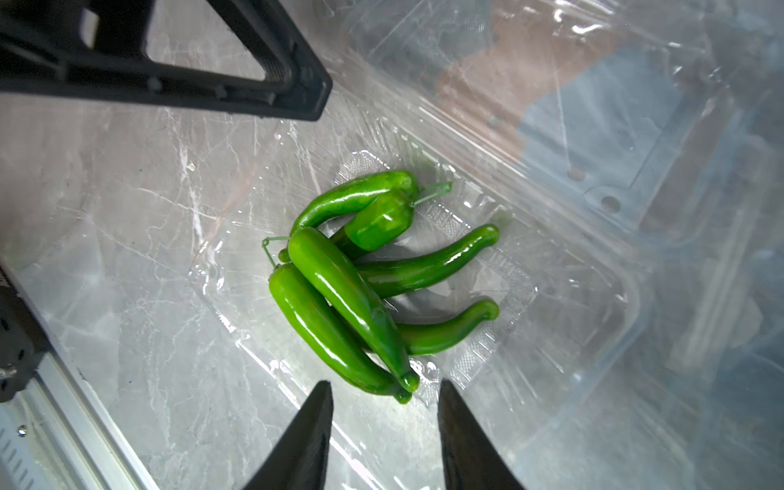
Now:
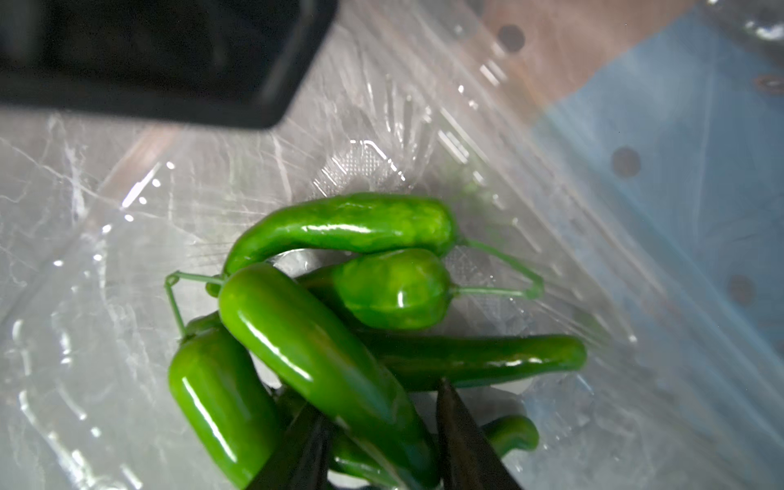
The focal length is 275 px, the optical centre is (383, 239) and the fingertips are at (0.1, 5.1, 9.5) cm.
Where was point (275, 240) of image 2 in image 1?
[317, 213]
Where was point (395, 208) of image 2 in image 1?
[379, 176]
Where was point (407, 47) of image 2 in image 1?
[379, 98]
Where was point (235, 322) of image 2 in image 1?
[295, 257]
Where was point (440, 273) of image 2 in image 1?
[404, 197]
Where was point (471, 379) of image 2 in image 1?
[438, 274]
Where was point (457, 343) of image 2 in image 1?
[429, 255]
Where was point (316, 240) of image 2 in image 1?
[339, 207]
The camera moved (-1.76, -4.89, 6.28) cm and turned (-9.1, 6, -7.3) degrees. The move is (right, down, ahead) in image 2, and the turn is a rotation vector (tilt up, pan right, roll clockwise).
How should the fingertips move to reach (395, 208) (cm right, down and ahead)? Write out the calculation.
Same point in image 1: (379, 176)
Lens distortion: small, but non-square pixels can throw off triangulation
Estimated depth ≈ 9.8 cm
Right of the camera = (x − centre x) × depth / focal length = (395 − 383) × 9.8 / 275 = 0.4 cm
Down from the camera = (y − centre y) × depth / focal length = (208 − 239) × 9.8 / 275 = -1.1 cm
From the fingertips = (right, down, depth) − fingertips = (0.4, -1.1, 9.8) − (0.1, 5.1, 9.5) = (0.3, -6.2, 0.3) cm
If I closed now, would that point be between the fingertips? no
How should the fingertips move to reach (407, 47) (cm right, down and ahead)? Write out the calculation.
Same point in image 1: (379, 98)
Lens distortion: small
Without the rotation = (379, 98) rotated by (9.1, -6, 7.3) degrees = (371, 36)
Disparity in x = 371 − 407 = -36 px
Pixels from centre = 371 − 383 = -12 px
Depth = (focal length × move right − pixels from centre × move ahead) / disparity = (275 × (-1.76) − (-12) × 6.28) / (-36) = (-484 − (-75.36)) / (-36) = -408.64 / (-36) = 11.4 cm
Right of the camera ≈ 1.0 cm
Down from the camera ≈ -7.4 cm
From the fingertips = (right, down, depth) − fingertips = (1.0, -7.4, 11.4) − (0.1, 5.1, 9.5) = (0.9, -12.5, 1.9) cm
If I closed now, would that point be between the fingertips? no
